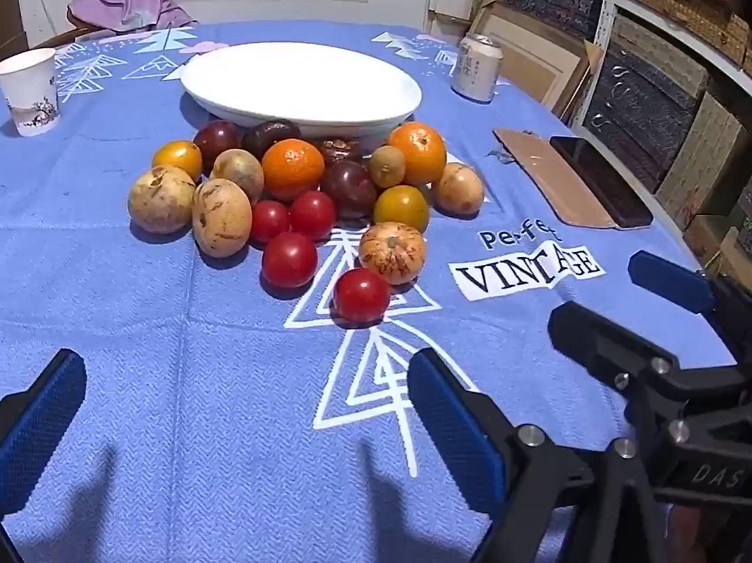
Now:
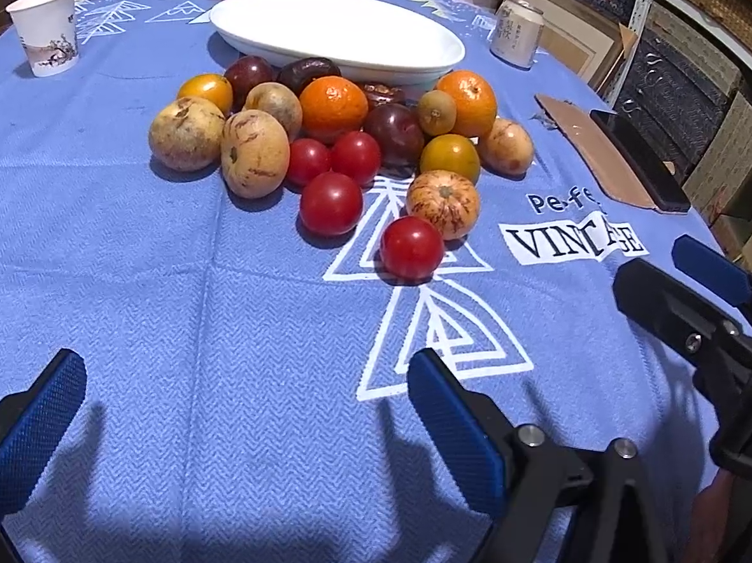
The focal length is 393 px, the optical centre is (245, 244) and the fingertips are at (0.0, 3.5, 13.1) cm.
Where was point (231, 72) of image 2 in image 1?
[200, 137]
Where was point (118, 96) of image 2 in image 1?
[99, 158]
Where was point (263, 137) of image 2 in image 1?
[227, 205]
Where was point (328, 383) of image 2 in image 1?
[288, 416]
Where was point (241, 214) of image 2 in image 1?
[212, 272]
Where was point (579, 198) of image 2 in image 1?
[531, 229]
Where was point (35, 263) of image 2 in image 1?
[33, 319]
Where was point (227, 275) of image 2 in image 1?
[200, 327]
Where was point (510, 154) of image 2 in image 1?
[461, 197]
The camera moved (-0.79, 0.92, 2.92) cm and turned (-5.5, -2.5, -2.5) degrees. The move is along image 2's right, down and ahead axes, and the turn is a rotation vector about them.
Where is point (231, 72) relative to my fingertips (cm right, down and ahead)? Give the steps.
In image 1: (200, 137)
Lens distortion: too large to triangulate
Depth ≈ 25.3 cm
Right of the camera ≈ -1.0 cm
Down from the camera ≈ -11.9 cm
Offset = (right, down, depth) - fingertips = (-1.0, -11.9, 25.3) - (0.0, 3.5, 13.1) = (-1.0, -15.4, 12.2) cm
Between the fingers? no
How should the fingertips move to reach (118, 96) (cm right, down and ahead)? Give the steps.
In image 1: (99, 158)
Lens distortion: too large to triangulate
Depth ≈ 29.7 cm
Right of the camera ≈ -10.5 cm
Down from the camera ≈ -12.3 cm
Offset = (right, down, depth) - fingertips = (-10.5, -12.3, 29.7) - (0.0, 3.5, 13.1) = (-10.5, -15.8, 16.6) cm
Between the fingers? no
